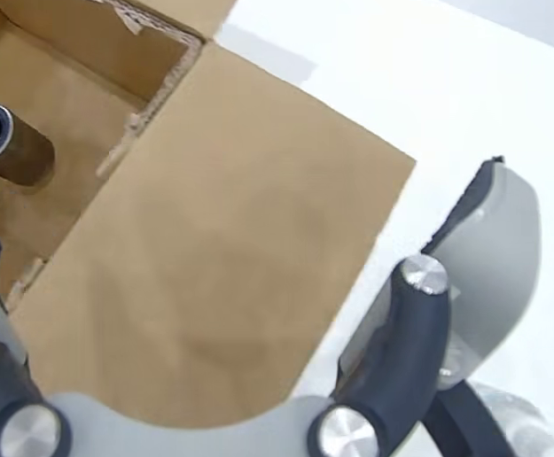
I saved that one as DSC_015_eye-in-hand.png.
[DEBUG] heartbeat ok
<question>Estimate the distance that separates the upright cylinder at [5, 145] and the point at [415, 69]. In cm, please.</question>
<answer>34.7</answer>
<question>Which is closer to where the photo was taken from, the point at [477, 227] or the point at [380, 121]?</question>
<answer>point at [477, 227]</answer>
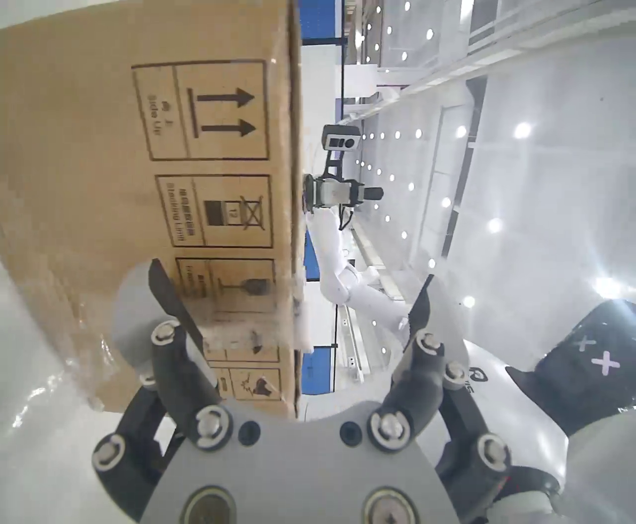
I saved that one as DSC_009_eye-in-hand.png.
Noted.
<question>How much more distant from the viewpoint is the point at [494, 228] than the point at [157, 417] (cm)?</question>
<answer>404.5</answer>
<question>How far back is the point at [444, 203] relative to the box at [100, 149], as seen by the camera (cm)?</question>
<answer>514.9</answer>
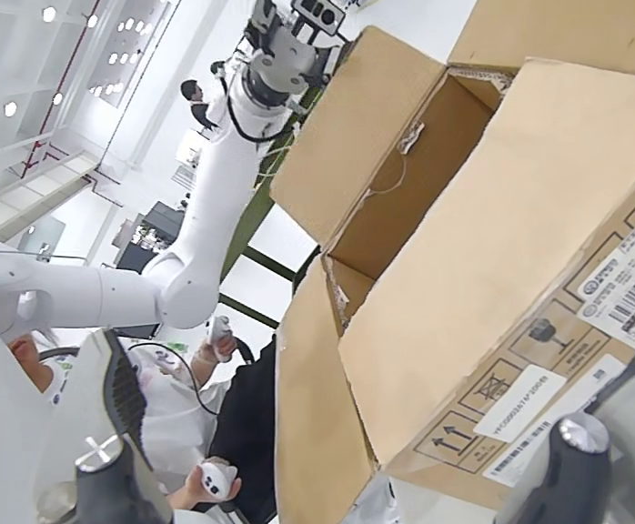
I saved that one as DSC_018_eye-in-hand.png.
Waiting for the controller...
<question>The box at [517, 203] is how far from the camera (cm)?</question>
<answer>22.5</answer>
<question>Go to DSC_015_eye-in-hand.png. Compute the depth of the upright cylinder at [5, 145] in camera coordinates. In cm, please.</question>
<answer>28.6</answer>
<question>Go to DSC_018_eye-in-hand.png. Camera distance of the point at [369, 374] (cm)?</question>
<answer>27.5</answer>
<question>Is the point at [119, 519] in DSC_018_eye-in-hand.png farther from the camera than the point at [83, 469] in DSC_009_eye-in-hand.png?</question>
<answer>No</answer>
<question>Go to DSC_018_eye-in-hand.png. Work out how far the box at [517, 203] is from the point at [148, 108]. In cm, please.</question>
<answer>692.9</answer>
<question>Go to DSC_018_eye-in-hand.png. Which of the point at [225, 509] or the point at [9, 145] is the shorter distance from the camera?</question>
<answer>point at [225, 509]</answer>
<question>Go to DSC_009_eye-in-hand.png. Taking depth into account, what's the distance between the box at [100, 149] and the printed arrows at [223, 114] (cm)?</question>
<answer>5.1</answer>
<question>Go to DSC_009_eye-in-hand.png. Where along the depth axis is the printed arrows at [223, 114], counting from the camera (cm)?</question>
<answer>8.4</answer>
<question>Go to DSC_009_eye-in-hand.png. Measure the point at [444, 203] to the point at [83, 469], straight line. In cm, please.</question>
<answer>626.6</answer>
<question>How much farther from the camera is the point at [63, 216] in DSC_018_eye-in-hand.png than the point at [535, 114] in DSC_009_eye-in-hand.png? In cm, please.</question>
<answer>285.1</answer>
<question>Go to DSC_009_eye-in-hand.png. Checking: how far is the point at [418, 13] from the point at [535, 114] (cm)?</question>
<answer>340.0</answer>
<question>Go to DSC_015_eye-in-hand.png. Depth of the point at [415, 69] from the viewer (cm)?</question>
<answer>37.2</answer>
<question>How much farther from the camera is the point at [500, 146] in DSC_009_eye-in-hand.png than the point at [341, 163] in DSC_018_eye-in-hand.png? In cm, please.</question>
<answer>327.5</answer>
